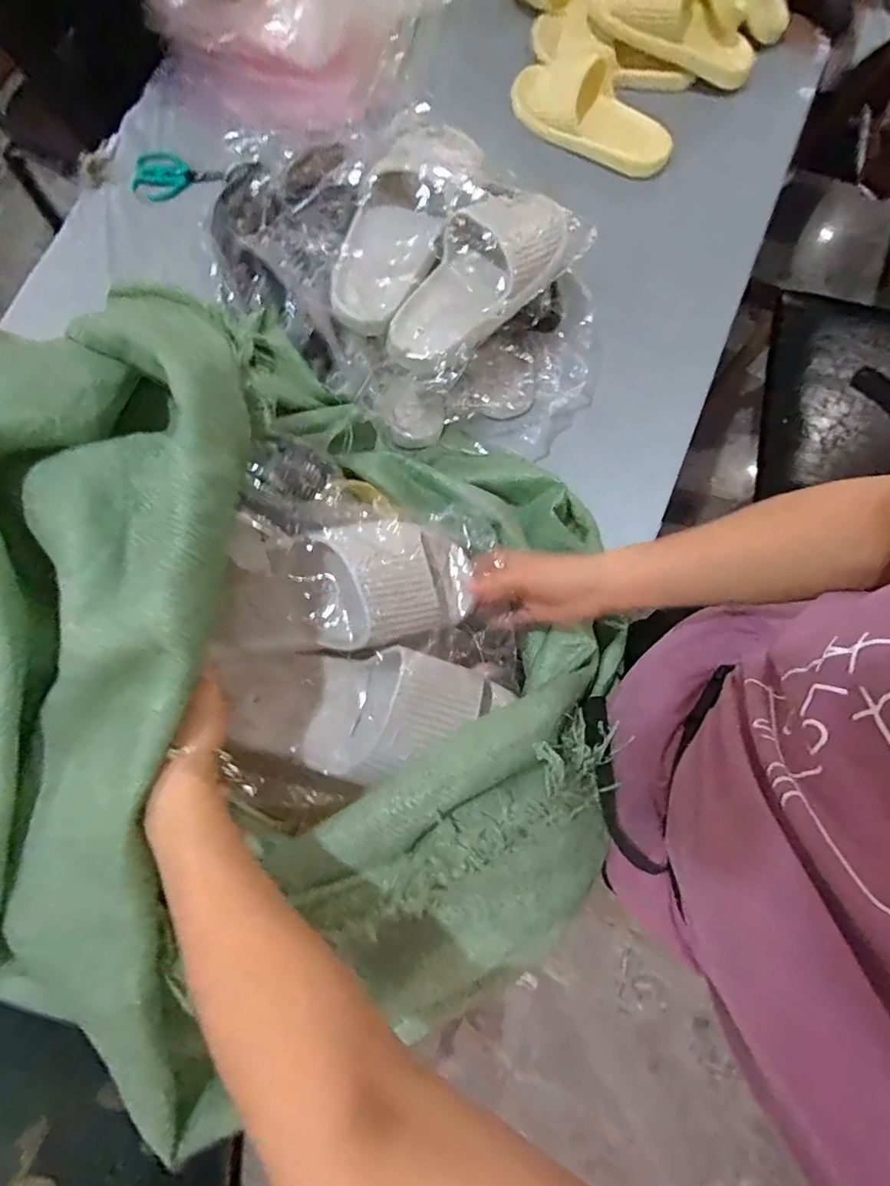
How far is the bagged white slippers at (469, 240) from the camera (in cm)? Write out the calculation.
Opposite edges: (477, 147), (347, 330)
Physical span ≈ 24.0 cm
Span in the image = √((477 - 347)² + (330 - 147)²) = 224 px
Focal length ≈ 530 px
Depth = focal length × physical span / span in the image = 530 × 24.0 / 224 = 56.8 cm
